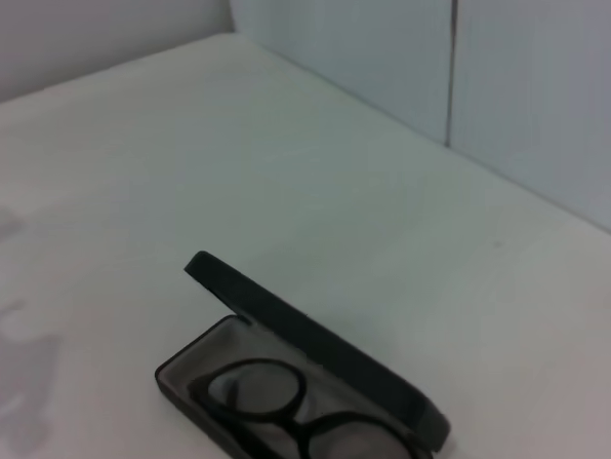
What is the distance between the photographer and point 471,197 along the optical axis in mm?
509

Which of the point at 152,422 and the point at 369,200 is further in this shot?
the point at 369,200

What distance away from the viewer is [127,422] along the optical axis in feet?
1.20

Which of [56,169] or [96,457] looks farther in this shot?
[56,169]

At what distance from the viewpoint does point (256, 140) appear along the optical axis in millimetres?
602

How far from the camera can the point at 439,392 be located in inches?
14.44

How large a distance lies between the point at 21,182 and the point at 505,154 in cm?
42.4

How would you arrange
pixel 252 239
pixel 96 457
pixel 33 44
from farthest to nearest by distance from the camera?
pixel 33 44 > pixel 252 239 > pixel 96 457

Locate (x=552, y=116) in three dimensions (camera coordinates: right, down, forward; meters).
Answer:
(0.175, -0.080, 0.442)

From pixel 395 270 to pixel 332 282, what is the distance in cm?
4.7

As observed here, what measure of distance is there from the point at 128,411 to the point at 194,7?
0.59 meters

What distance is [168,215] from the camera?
51.7 cm

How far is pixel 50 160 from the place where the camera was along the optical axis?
596 millimetres

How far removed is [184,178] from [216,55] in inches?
10.29

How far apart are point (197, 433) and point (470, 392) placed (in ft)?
0.53

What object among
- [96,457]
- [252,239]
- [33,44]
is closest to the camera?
[96,457]

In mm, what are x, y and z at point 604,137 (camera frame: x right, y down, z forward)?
(199, -62, 416)

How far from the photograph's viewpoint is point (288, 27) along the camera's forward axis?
67.8 cm

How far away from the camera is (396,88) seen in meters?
0.57

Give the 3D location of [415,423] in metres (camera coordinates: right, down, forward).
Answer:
(0.050, 0.088, 0.280)

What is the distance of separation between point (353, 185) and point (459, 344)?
0.615 ft

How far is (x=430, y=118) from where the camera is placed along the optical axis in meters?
0.55
